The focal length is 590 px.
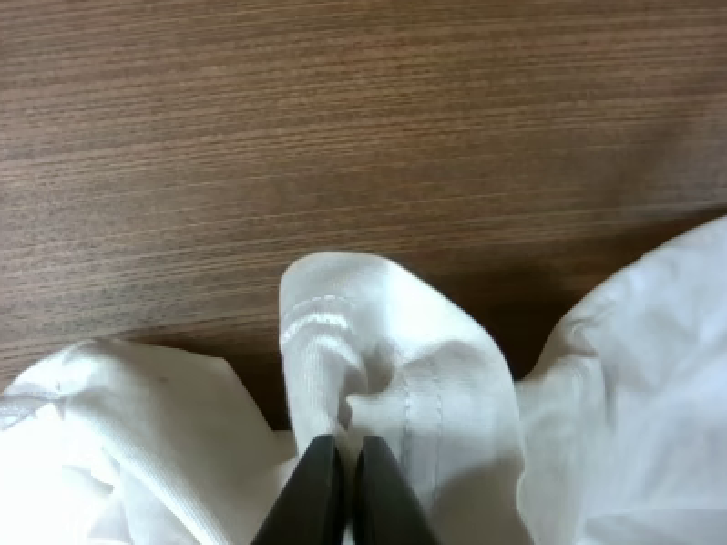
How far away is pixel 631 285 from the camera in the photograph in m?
0.210

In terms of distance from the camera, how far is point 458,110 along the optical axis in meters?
0.221

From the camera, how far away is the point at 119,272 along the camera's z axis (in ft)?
0.718

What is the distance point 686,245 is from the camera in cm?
21.4

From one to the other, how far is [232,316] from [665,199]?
0.169m

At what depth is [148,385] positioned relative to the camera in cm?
20.0

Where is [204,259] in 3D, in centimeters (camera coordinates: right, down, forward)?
(-5.9, -0.5, 22.0)

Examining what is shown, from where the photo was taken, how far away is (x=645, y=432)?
218mm

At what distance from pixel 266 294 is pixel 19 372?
0.097 meters

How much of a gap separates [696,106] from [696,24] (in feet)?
0.103

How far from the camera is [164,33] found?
0.714 ft

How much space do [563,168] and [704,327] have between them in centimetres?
7.7

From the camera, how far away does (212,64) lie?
0.716ft

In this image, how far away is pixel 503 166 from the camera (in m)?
0.222

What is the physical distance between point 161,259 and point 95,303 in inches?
1.16

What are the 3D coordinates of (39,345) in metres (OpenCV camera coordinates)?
(-0.121, 0.027, 0.219)

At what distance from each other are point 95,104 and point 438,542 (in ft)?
0.687

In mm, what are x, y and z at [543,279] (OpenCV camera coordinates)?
(68, 3, 224)
